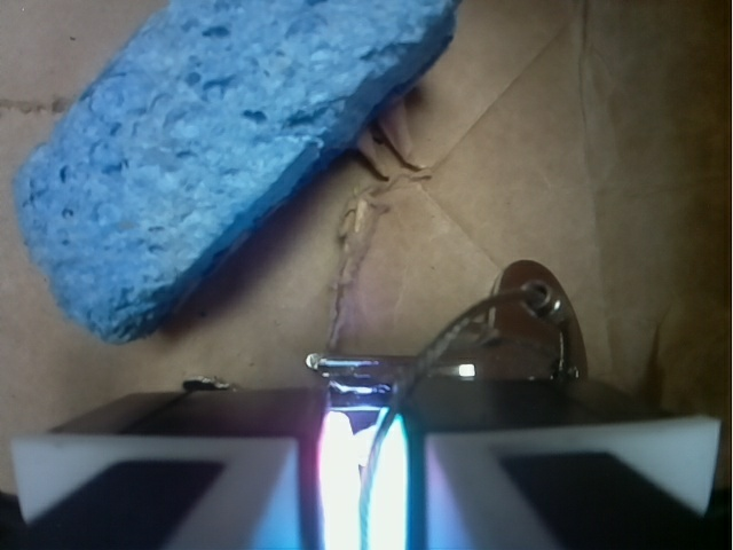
- Depth reading at pixel (332, 229) (mm)? Digits only.
= 68
- Depth reading at pixel (403, 157) (mm)? Digits only.
= 71
- Depth reading at pixel (431, 166) (mm)? Digits only.
= 74
- Depth reading at pixel (175, 96) (mm)? Digits only.
= 42
- Depth reading at pixel (257, 290) (mm)? Digits only.
= 65
